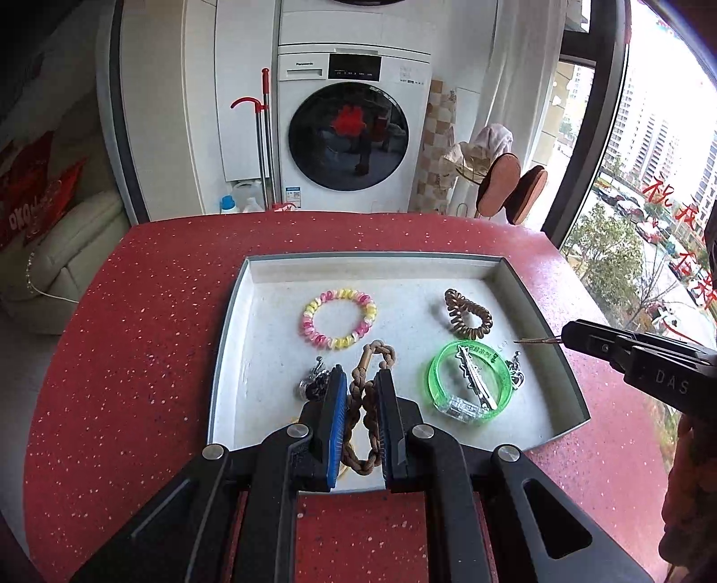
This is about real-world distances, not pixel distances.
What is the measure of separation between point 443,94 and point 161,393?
4.395 ft

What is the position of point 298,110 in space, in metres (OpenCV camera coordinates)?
(-0.248, -0.769, 0.866)

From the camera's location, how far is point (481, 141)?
802 mm

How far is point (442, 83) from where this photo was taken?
0.866 m

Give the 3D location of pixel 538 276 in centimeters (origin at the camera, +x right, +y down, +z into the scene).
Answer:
(25.5, -4.4, 33.8)

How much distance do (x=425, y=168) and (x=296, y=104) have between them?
0.654 m

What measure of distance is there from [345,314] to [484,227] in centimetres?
29.7

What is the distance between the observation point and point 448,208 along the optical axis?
4.215 feet

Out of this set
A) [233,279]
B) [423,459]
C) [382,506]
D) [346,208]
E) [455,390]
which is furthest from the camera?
[346,208]

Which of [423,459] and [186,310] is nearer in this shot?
[423,459]

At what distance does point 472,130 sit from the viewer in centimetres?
103.4

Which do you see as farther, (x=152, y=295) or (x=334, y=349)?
(x=152, y=295)

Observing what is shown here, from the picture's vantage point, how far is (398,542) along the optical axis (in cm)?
13.4

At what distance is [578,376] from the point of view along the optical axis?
0.749ft

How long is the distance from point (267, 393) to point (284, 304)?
94mm

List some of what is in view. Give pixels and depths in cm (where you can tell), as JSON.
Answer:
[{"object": "shallow grey tray", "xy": [231, 341], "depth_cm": 20.4}, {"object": "translucent green bangle", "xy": [468, 381]}, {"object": "red speckled bench", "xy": [135, 323], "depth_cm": 23.1}, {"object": "white washing machine", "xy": [354, 135], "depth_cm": 96.6}, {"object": "brown coiled hair tie", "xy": [468, 314]}, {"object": "brown braided bracelet", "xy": [365, 399]}]

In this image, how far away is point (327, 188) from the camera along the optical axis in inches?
45.13

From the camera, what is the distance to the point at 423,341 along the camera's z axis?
244 millimetres
